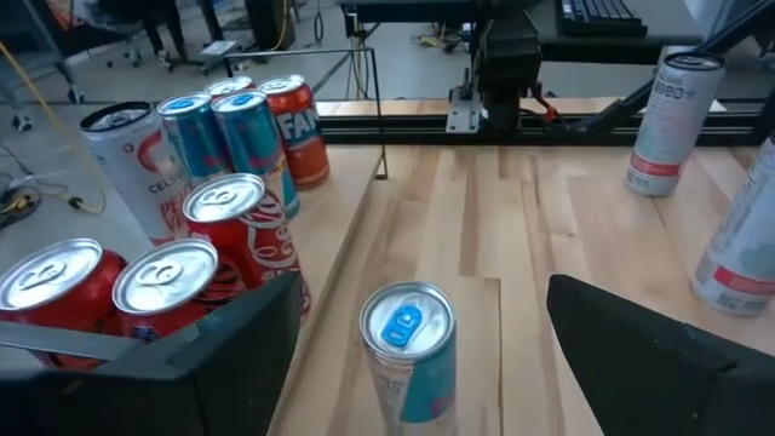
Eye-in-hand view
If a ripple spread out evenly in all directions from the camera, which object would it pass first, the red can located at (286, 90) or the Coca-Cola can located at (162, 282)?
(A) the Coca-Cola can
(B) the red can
(A) the Coca-Cola can
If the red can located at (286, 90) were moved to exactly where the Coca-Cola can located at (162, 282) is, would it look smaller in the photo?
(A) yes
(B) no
(B) no
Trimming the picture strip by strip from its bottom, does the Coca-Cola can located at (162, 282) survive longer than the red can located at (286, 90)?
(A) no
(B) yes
(A) no
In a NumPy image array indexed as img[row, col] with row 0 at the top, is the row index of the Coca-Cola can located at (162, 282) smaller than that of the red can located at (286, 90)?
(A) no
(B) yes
(A) no
